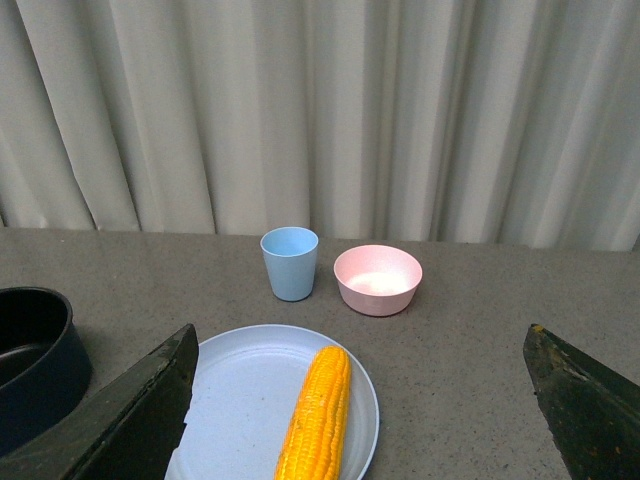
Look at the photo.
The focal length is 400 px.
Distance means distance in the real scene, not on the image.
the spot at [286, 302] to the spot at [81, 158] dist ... 0.424 metres.
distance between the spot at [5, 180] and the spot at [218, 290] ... 0.481 metres.
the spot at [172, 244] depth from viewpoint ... 0.701 metres.
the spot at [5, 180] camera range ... 0.717 metres.
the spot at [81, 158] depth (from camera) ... 0.652 metres.
